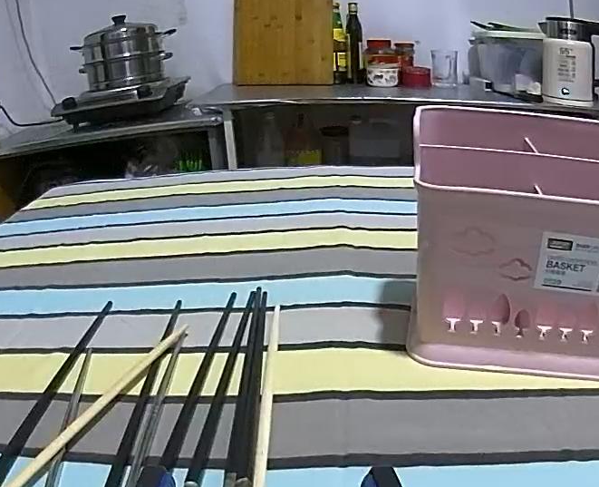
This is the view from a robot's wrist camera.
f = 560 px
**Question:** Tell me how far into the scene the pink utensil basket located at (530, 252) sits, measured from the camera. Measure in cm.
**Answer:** 28.0 centimeters.

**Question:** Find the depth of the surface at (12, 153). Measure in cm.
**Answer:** 138.4 centimeters.

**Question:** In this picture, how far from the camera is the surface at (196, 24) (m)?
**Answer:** 1.699 meters.

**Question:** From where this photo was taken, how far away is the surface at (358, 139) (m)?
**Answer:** 1.693 meters.

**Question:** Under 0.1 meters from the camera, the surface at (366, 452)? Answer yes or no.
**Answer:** No.

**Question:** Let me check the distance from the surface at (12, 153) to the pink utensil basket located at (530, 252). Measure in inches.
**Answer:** 57.1 inches.

